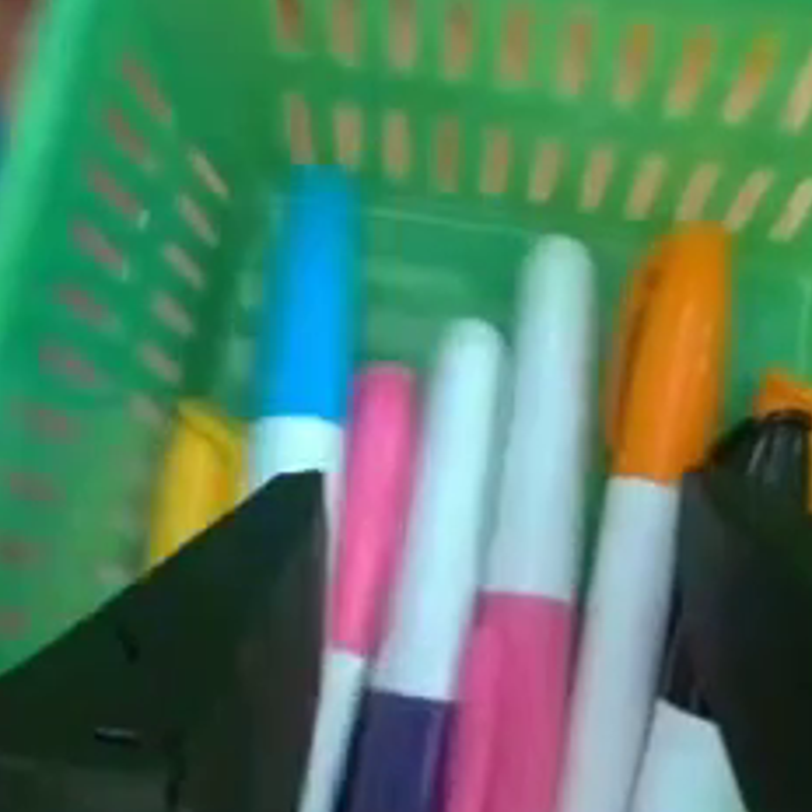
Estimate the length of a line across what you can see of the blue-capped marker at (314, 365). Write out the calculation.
Real size: about 1.3 cm
Endpoints: (256, 360), (350, 369)
Size in the image = sqrt((350 - 256)^2 + (369 - 360)^2) = 94 px
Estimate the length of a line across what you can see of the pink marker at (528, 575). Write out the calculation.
Real size: about 1.2 cm
Endpoints: (484, 570), (574, 581)
Size in the image = sqrt((574 - 484)^2 + (581 - 570)^2) = 91 px
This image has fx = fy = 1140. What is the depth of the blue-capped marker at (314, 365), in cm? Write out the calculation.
Distance from the camera = focal length * real size / size in the image = 1140 * 1.3 / 94 = 15.8 cm
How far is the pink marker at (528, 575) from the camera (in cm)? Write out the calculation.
Distance from the camera = focal length * real size / size in the image = 1140 * 1.2 / 91 = 15.0 cm
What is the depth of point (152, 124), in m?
0.14
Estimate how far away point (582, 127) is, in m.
0.15
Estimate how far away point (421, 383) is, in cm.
16.2
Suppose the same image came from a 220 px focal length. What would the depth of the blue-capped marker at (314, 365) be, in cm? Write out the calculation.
Distance from the camera = focal length * real size / size in the image = 220 * 1.3 / 94 = 3.0 cm
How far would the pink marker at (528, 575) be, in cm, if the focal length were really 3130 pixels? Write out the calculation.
Distance from the camera = focal length * real size / size in the image = 3130 * 1.2 / 91 = 41.3 cm
